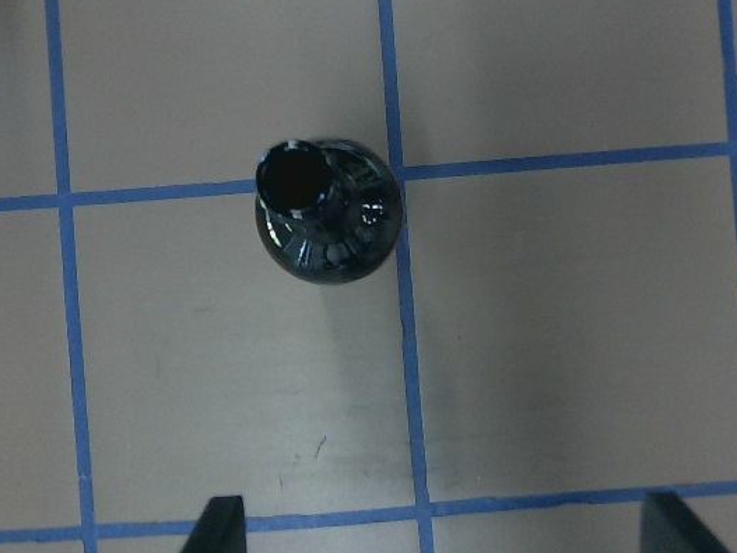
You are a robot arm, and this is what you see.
Question: Estimate how far from the lens the spot at pixel 625,81 is. In cm, please.
Answer: ~45.4 cm

Question: does the camera sit more than 20 cm from the spot at pixel 39,518
(Y/N)
Answer: Y

Question: how far away is the spot at pixel 599,391 from the camera in this shot
In cm, please.
Answer: ~45.8 cm

Question: How far off is the spot at pixel 555,290 from whoever took this picture? In cm, please.
Answer: ~45.9 cm

